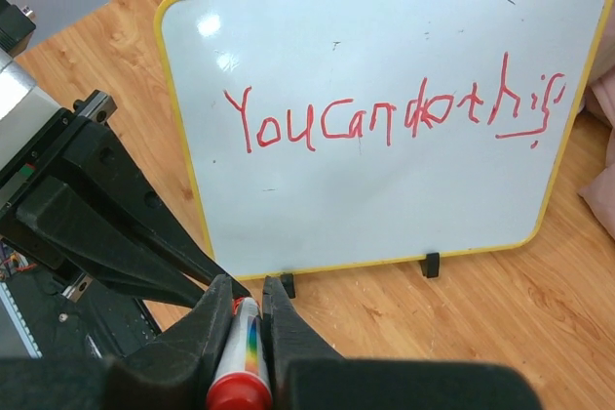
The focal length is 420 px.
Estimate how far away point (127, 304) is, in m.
0.487
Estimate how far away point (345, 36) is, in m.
0.323
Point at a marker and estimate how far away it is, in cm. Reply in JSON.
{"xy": [238, 402], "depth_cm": 7.0}
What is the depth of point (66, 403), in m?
0.033
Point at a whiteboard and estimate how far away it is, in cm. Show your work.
Position in the image: (335, 187)
Edges: (183, 139), (565, 139)
Apparent size = 565 − 183 = 382 px
Actual size ≈ 34.6 cm
Depth = focal length × actual size / apparent size = 420 × 34.6 / 382 = 38.0 cm
